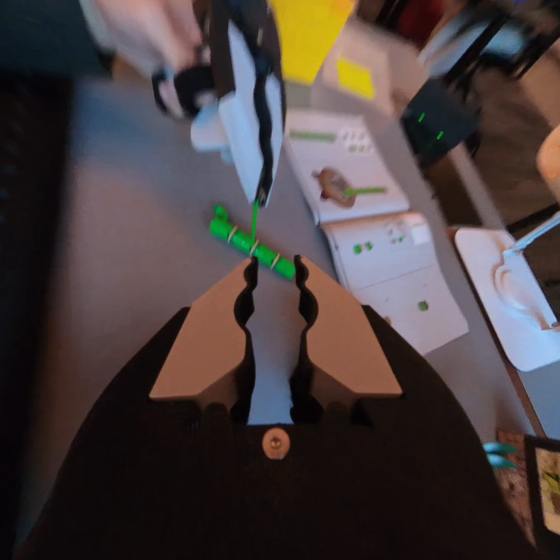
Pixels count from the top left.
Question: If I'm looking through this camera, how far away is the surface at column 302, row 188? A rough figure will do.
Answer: 0.31 m

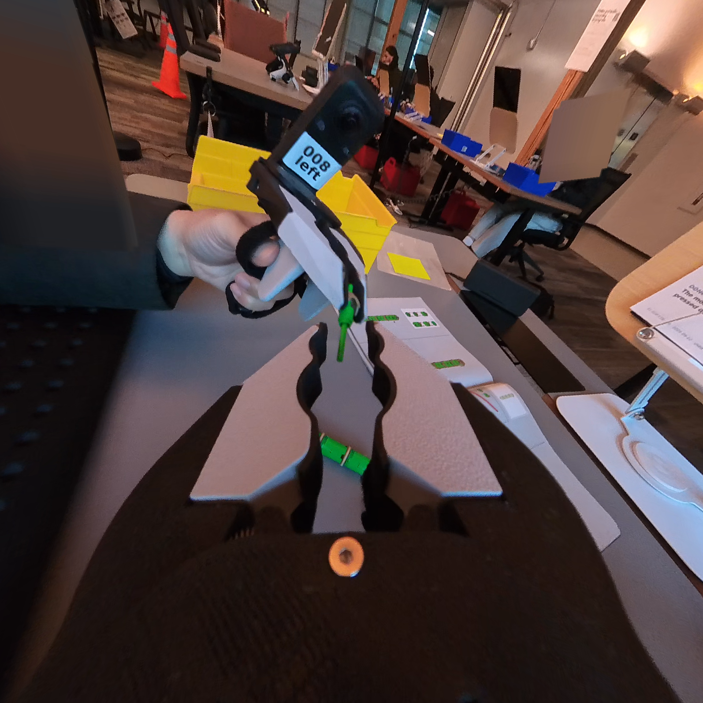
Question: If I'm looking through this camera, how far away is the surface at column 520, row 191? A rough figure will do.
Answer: 1.90 m

